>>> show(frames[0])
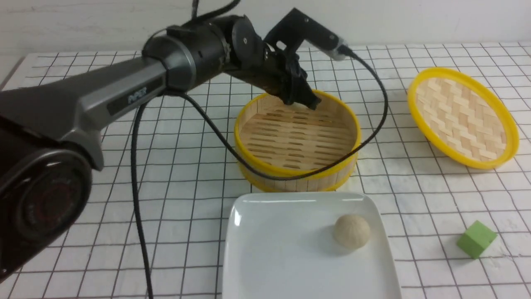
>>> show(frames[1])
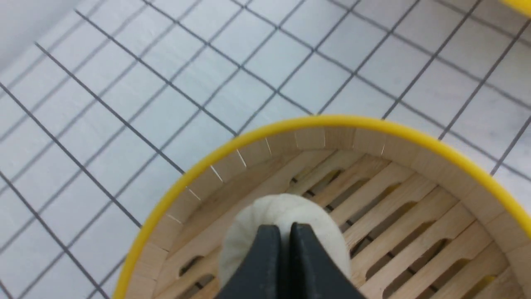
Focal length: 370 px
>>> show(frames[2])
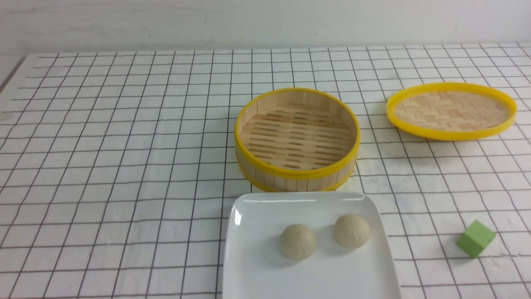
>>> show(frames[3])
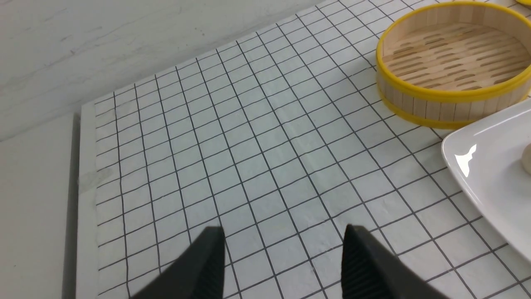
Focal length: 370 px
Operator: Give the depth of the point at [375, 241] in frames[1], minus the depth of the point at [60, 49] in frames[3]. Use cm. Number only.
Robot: -52.4
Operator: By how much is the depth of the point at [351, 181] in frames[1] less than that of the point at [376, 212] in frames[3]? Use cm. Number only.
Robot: 27.5
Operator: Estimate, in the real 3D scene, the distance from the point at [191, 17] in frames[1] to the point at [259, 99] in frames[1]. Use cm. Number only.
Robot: 11.7
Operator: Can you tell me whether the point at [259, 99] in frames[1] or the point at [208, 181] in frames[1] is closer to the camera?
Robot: point at [208, 181] in frames[1]
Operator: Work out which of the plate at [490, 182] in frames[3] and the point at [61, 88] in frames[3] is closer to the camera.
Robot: plate at [490, 182] in frames[3]
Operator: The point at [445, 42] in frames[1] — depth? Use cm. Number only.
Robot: 30.7
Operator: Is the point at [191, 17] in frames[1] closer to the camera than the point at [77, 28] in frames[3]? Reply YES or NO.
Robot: YES
